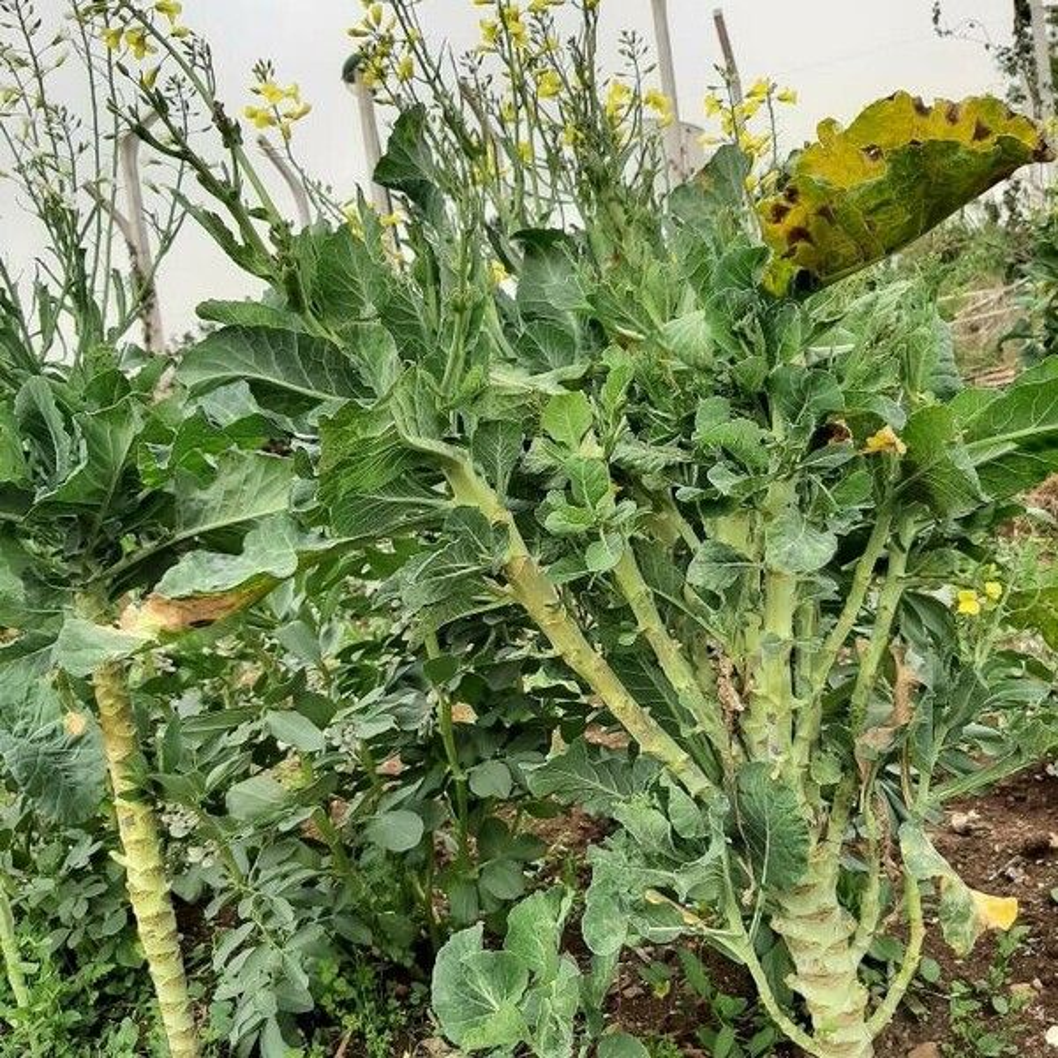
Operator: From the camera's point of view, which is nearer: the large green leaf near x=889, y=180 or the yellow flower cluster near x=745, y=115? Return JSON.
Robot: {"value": "large green leaf"}
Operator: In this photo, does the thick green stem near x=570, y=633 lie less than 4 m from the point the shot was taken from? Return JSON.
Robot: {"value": true}
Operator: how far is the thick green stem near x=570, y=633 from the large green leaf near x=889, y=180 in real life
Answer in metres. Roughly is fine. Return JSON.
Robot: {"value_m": 0.5}
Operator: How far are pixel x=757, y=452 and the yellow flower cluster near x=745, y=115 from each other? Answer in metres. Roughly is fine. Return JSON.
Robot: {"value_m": 0.7}
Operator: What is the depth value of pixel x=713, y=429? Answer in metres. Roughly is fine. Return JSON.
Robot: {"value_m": 1.6}
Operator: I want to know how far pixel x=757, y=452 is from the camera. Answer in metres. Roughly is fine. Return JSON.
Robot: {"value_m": 1.6}
